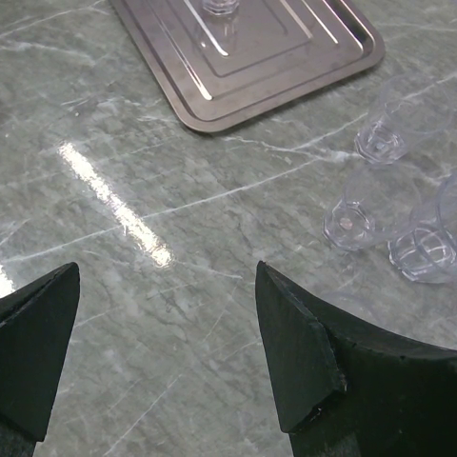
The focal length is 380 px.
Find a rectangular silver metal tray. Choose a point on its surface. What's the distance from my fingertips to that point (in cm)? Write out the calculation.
Where the fingertips would meet: at (165, 273), depth: about 14.9 cm
Rectangular silver metal tray: at (223, 69), depth: about 42.6 cm
Ahead = object depth - fingertip depth = 42.6 - 14.9 = 27.7 cm
Right of the fingertips: about 5.6 cm
Down from the fingertips: about -19.8 cm
Distance = sqrt(ahead^2 + right^2 + down^2) = sqrt(27.7^2 + 5.6^2 + (-19.8)^2) = 34.5 cm
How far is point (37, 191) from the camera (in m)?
0.378
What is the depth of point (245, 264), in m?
0.353
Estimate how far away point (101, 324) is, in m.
0.336
